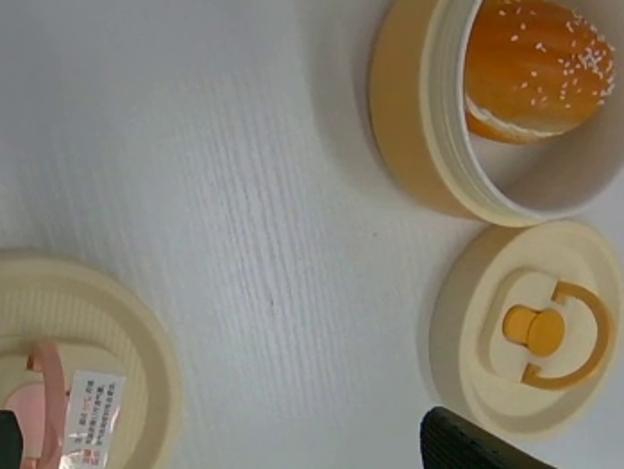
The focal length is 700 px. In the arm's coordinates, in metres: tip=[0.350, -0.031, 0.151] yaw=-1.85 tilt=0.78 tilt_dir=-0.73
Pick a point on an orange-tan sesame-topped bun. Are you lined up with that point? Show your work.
Orange-tan sesame-topped bun: at (540, 67)
Going straight down, the gripper lands at: (91, 336)
Gap right in the picture ≈ 0.166 m
Gap up in the picture ≈ 0.097 m
Picture right, in the arm's axes = (cos(yaw), sin(yaw)) = (cos(-1.85), sin(-1.85)) = (-0.276, -0.961)
Picture up, in the arm's axes = (-sin(yaw), cos(yaw)) = (0.961, -0.276)
Move = gap right × picture right + gap up × picture up = 0.166 × (-0.276, -0.961) + 0.097 × (0.961, -0.276) = (0.047, -0.186) m
New position = tip + move = (0.350, -0.031) + (0.047, -0.186) = (0.397, -0.217) m
Distance to move = √(0.047² + (-0.186)²) = 0.192 m
Lined up (within 0.02 m)? 0.192 ≥ 0.02, so no
